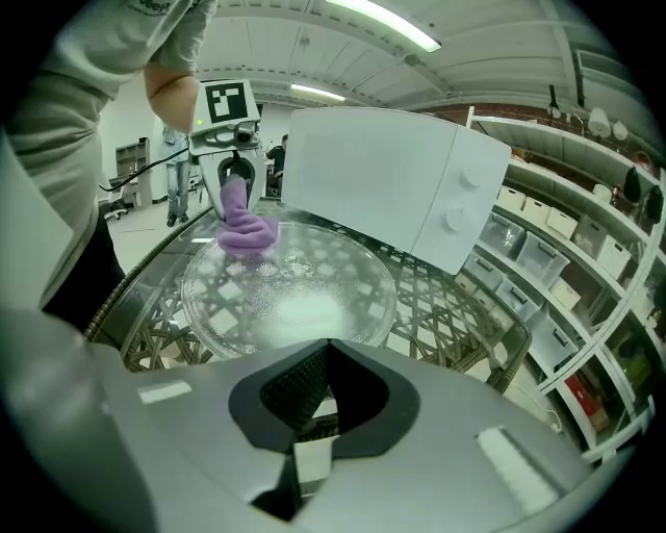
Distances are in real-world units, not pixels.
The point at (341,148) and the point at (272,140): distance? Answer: about 5105 mm
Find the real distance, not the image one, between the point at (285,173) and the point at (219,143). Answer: about 227 mm
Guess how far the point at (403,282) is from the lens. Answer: about 250 mm
